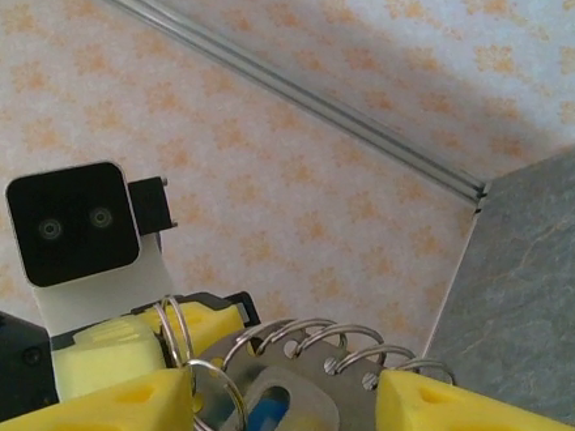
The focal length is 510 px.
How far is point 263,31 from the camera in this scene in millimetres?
751

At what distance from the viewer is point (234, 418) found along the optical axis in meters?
0.11

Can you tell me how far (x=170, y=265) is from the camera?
2.532 ft

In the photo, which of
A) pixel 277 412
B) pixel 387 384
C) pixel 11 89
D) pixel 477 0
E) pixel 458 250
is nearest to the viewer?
pixel 387 384

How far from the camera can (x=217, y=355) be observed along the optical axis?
0.12 meters

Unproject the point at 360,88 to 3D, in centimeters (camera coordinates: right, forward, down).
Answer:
(11.0, 77.3, -19.4)

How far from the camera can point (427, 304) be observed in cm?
84.7

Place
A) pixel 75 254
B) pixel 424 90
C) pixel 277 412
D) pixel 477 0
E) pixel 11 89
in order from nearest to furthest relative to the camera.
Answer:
pixel 277 412
pixel 75 254
pixel 477 0
pixel 424 90
pixel 11 89

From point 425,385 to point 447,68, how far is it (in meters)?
0.62

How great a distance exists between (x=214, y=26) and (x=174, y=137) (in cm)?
18.6

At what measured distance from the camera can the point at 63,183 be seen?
0.604 ft

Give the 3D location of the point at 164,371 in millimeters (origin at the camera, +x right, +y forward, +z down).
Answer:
(-21, 88, 27)

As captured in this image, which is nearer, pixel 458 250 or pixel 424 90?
pixel 424 90

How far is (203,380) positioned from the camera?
11.6cm

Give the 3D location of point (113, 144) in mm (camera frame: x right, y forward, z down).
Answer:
(-268, 779, -110)

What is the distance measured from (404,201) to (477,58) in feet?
1.04

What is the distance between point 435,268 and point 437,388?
0.81 m

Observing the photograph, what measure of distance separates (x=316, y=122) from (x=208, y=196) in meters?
0.22

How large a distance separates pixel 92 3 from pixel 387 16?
488 millimetres

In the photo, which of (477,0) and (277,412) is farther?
(477,0)

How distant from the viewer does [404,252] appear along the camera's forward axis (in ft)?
2.79

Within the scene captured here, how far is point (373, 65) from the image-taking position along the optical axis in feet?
2.31

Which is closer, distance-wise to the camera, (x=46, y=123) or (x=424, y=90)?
(x=424, y=90)
